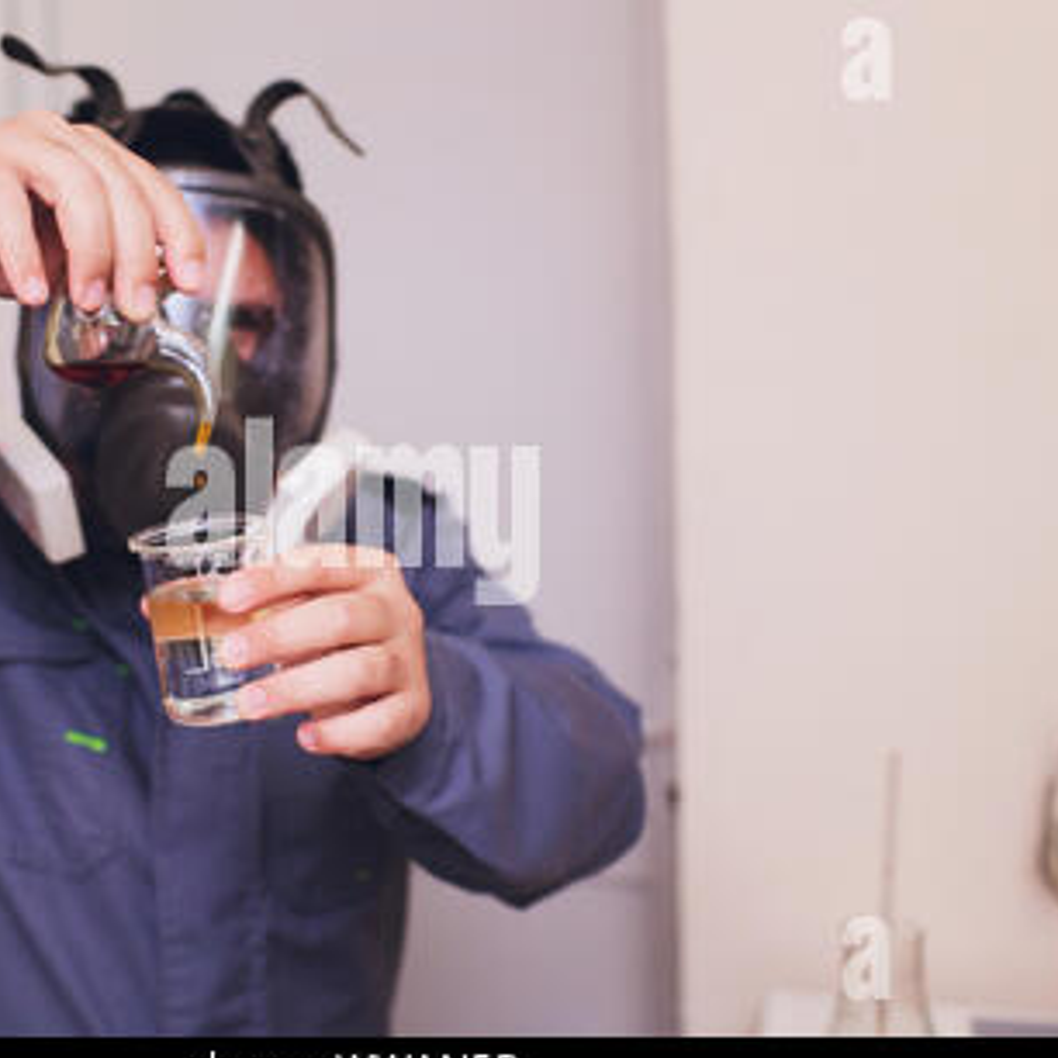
Q1. Before the grasp: does the gas mask @ (x=198, y=333) fit within a 50 centimeters grip aperture? Return a boolean.
A1. true

Q2. Estimate the physical length of the glass beaker @ (x=198, y=610) from the picture.
A2. ~9.6 centimeters

Q3. Compute the real length of the gas mask @ (x=198, y=333).
A3. ~29.7 centimeters

Q4. how far is it the gas mask @ (x=198, y=333) to the glass beaker @ (x=198, y=610)
A4. ~25.7 centimeters

